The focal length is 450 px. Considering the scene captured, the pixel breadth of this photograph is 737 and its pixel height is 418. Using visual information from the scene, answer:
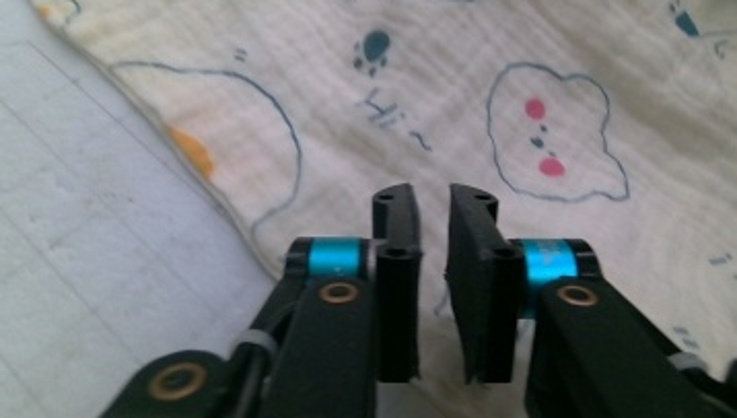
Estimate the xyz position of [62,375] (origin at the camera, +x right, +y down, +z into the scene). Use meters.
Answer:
(-0.073, 0.040, 0.109)

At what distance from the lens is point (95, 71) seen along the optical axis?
0.506 feet

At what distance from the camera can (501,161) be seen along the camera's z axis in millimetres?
135

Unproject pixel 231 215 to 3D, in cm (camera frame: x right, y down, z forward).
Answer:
(-4.0, 0.2, 13.2)

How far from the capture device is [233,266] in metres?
0.125

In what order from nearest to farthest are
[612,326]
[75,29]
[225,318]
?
[612,326] → [225,318] → [75,29]

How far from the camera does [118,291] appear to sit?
119 millimetres

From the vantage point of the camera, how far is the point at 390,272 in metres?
0.076

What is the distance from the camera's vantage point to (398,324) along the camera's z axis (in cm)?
7.7

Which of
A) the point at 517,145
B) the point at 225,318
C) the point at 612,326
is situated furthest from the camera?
the point at 517,145

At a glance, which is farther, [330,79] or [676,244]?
[330,79]

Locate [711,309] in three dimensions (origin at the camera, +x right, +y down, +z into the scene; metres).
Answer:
(0.083, 0.024, 0.104)

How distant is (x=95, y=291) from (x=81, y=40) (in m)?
0.096

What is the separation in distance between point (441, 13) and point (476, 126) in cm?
5.3

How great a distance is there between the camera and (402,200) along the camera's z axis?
9.5cm

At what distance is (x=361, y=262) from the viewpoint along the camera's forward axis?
0.268ft

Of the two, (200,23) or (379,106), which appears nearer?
(379,106)

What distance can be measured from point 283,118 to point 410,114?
41mm

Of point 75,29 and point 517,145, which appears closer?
point 517,145

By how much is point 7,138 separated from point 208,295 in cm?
8.2

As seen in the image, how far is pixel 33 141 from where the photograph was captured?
0.139 metres

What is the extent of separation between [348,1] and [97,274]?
0.406ft

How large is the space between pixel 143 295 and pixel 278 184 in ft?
0.156
